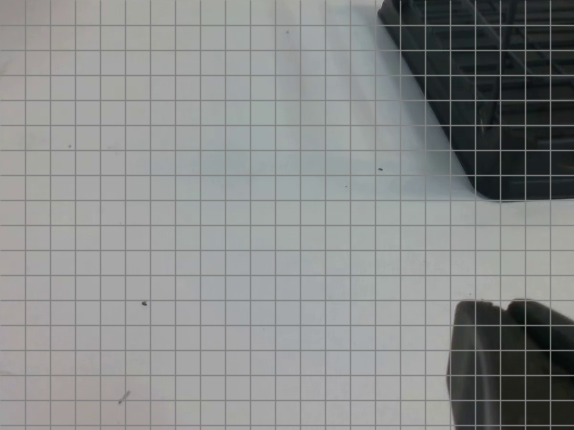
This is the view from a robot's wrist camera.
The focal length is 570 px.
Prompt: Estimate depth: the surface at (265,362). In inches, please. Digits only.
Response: 11

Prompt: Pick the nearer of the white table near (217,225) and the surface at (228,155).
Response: white table near (217,225)

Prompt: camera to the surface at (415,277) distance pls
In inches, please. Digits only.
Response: 12

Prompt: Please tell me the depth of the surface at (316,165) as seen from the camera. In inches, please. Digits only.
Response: 16

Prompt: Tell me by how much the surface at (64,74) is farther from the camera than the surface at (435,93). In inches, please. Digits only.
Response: 4

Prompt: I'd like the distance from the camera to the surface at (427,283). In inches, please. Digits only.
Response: 12

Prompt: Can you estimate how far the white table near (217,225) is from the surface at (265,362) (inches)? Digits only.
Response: 4

